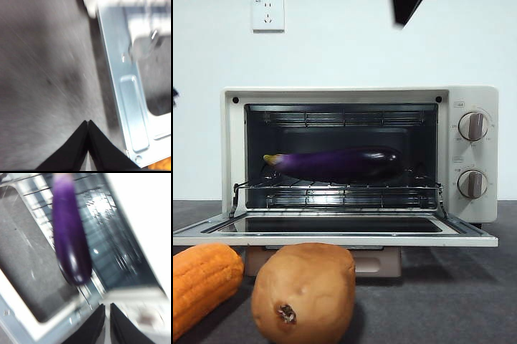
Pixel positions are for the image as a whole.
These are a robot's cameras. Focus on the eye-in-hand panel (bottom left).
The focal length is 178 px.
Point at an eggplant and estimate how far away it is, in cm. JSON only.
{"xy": [70, 235], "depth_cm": 24.3}
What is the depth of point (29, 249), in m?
0.328
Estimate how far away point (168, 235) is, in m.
0.237
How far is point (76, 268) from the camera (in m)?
0.247
